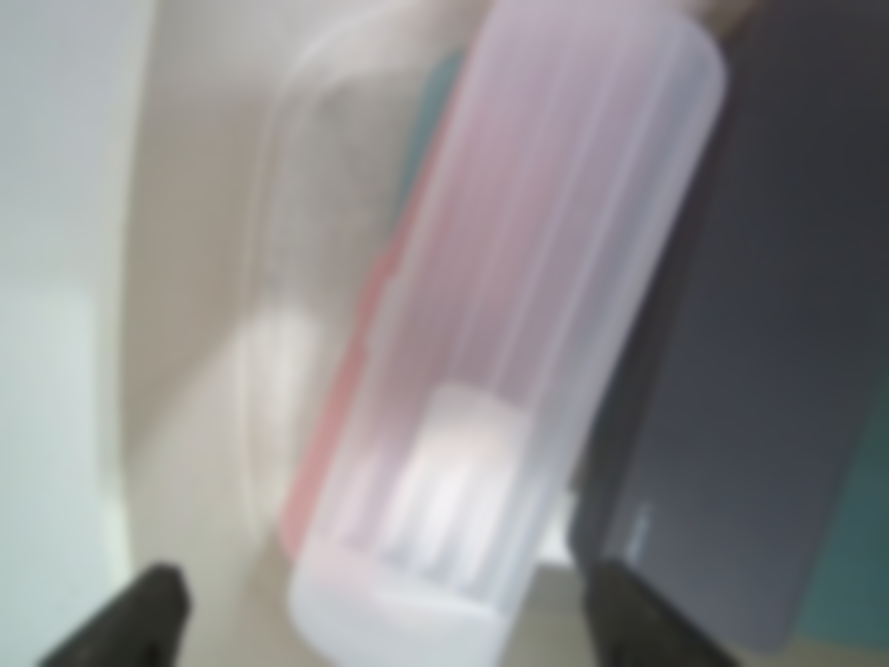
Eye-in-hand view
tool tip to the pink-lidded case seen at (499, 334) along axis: 0.060m
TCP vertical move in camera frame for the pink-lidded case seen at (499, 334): Up
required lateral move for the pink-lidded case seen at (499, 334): Right
